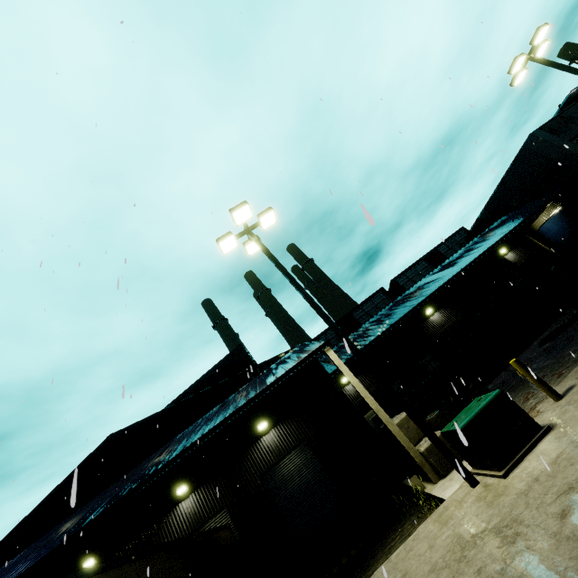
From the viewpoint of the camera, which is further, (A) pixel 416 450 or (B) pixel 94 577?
(A) pixel 416 450

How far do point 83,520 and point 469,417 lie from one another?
13486mm

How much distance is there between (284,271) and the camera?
9648mm

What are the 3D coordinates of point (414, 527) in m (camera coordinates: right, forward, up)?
(3.86, 8.85, -7.32)

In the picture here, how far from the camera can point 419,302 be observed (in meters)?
18.3

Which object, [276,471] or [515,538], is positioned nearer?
[515,538]

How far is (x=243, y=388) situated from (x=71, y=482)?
10.6m

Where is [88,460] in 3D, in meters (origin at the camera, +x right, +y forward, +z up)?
(-11.24, 16.17, -9.58)

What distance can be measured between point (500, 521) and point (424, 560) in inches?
67.3

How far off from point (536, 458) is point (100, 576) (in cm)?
964

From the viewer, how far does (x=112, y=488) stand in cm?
1395

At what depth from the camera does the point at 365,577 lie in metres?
8.49

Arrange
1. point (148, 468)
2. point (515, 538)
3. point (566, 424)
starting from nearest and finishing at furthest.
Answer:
point (515, 538) < point (566, 424) < point (148, 468)

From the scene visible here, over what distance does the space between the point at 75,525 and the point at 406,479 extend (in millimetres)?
13064

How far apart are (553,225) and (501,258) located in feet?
51.5

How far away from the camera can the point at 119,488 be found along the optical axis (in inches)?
481

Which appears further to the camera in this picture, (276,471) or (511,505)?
(276,471)

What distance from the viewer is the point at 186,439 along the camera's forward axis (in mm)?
12367

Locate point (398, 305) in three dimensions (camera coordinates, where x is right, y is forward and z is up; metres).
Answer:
(8.35, 21.98, -1.27)

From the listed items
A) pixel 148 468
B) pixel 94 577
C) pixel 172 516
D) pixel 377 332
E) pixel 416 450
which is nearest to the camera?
pixel 94 577

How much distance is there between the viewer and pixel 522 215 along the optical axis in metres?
22.3

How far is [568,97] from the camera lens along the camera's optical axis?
24766 mm

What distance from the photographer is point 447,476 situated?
890 cm
